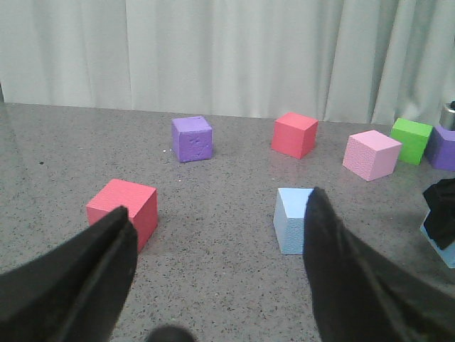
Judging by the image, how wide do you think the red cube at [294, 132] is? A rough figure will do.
80 mm
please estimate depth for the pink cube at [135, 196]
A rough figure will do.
422 mm
